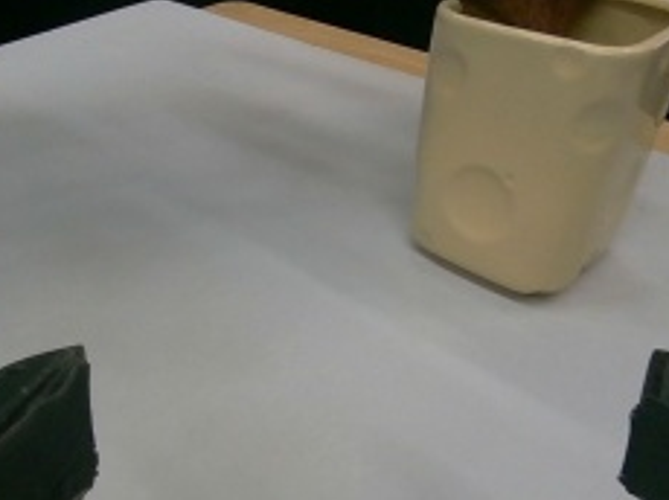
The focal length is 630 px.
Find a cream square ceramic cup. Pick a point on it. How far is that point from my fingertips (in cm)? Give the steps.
Where the fingertips would meet: pixel (345, 393), depth ≈ 11.2 cm
Cream square ceramic cup: pixel (548, 106), depth ≈ 22.1 cm
Forward = object depth − fingertip depth = 22.1 − 11.2 = 10.9 cm
Right of the fingertips ≈ 8.1 cm
Down from the fingertips ≈ -9.3 cm
Distance = √(forward² + right² + down²) = √(10.9² + 8.1² + (-9.3)²) = 16.5 cm
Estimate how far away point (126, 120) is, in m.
0.41
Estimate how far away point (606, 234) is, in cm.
28.0
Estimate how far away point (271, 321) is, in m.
0.27
